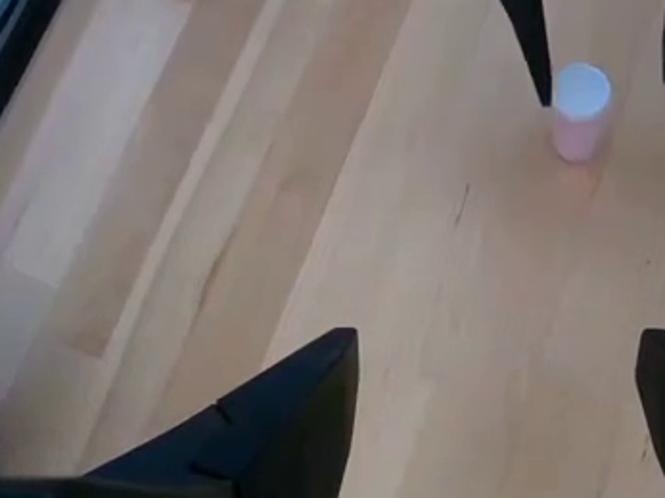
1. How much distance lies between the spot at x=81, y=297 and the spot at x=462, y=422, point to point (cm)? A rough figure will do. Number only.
24
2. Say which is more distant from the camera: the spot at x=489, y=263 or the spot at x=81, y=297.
spot at x=81, y=297
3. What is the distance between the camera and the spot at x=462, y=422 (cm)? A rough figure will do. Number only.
31
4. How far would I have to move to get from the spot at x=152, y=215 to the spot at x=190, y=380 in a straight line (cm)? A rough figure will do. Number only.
10
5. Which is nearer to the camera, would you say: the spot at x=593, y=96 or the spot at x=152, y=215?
spot at x=593, y=96
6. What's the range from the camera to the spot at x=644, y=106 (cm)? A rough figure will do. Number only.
32
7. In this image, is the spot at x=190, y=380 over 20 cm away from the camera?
yes
